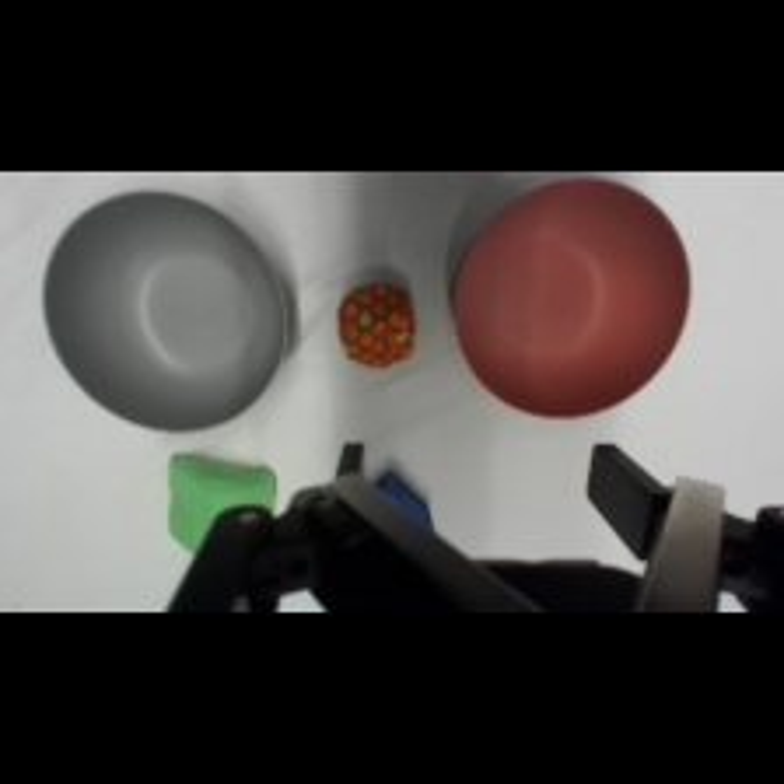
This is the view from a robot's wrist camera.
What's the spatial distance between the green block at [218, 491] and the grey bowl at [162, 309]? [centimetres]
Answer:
16.4 centimetres
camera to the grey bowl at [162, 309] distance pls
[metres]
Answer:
0.363 metres
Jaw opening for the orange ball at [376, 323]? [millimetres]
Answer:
59 millimetres
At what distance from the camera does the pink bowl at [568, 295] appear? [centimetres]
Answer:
36.5 centimetres
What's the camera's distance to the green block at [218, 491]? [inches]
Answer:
14.3 inches
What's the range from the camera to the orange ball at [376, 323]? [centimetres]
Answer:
31.8 centimetres
